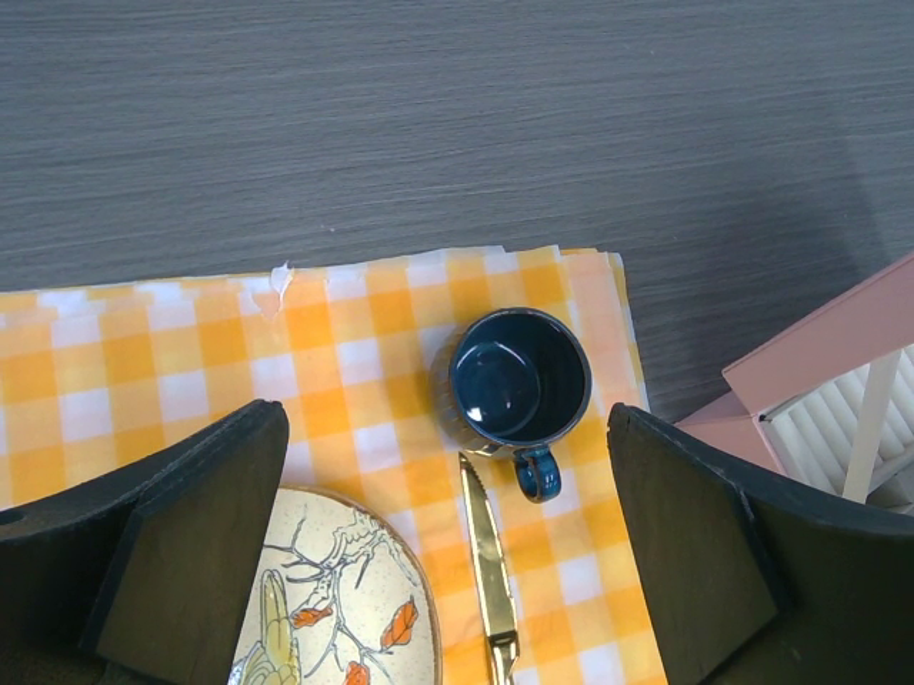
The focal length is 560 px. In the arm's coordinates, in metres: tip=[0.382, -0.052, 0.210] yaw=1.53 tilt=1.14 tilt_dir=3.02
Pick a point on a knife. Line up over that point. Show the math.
Knife: pixel (496, 602)
Where the gripper would land: (393, 456)
Error right in the picture ≈ 0.060 m
Error up in the picture ≈ -0.082 m
Picture right, in the arm's axes = (cos(yaw), sin(yaw)) = (cos(1.53), sin(1.53)) = (0.041, 0.999)
Picture up, in the arm's axes = (-sin(yaw), cos(yaw)) = (-0.999, 0.041)
Move = error right × picture right + error up × picture up = 0.060 × (0.041, 0.999) + (-0.082) × (-0.999, 0.041) = (0.084, 0.057) m
Target = tip + move = (0.382, -0.052) + (0.084, 0.057) = (0.466, 0.005) m
Length of the move = √(0.084² + 0.057²) = 0.102 m
Lined up before moving (within 0.02 m)? 0.102 ≥ 0.02, so no
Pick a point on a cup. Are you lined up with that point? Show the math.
Cup: pixel (511, 371)
Where the gripper would land: (393, 456)
Error right in the picture ≈ 0.071 m
Error up in the picture ≈ 0.052 m
Picture right, in the arm's axes = (cos(yaw), sin(yaw)) = (cos(1.53), sin(1.53)) = (0.041, 0.999)
Picture up, in the arm's axes = (-sin(yaw), cos(yaw)) = (-0.999, 0.041)
Move = error right × picture right + error up × picture up = 0.071 × (0.041, 0.999) + 0.052 × (-0.999, 0.041) = (-0.049, 0.073) m
Target = tip + move = (0.382, -0.052) + (-0.049, 0.073) = (0.333, 0.021) m
Length of the move = √((-0.049)² + 0.073²) = 0.088 m
Lined up (within 0.02 m)? 0.088 ≥ 0.02, so no
